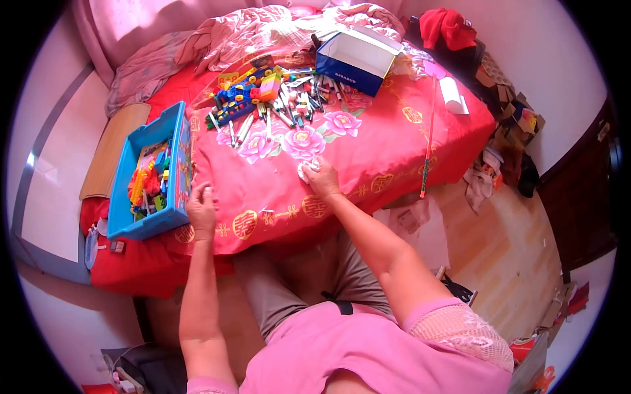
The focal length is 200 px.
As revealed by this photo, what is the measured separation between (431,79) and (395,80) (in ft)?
0.638

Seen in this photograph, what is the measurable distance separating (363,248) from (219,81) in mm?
823

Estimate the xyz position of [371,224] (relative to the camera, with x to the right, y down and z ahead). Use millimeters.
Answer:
(100, 60, 347)

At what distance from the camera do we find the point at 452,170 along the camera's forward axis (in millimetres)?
688

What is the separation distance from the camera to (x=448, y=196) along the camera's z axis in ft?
3.129

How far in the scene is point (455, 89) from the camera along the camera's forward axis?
0.574 m

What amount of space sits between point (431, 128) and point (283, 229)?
21.49 inches

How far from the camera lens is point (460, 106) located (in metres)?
0.549

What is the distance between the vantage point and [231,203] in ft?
1.611

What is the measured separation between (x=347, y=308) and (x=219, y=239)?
1.151 ft

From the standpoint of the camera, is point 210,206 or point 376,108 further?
point 376,108

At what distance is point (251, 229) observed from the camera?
45.6cm

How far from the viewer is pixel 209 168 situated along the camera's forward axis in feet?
1.774

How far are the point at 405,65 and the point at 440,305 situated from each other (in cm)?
86.5

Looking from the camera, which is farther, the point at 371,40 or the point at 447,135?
the point at 371,40

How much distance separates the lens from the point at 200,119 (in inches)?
24.21

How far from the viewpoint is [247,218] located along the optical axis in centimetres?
46.2

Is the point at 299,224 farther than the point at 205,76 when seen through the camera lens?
No

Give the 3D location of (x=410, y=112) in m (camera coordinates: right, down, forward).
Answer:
(0.312, -0.256, 0.573)

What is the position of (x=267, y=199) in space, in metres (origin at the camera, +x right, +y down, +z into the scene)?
(-0.118, 0.022, 0.485)

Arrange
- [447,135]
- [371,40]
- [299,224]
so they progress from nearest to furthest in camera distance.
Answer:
1. [299,224]
2. [447,135]
3. [371,40]

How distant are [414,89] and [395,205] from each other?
22.02 inches

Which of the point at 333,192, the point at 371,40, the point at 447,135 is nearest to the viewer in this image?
the point at 333,192
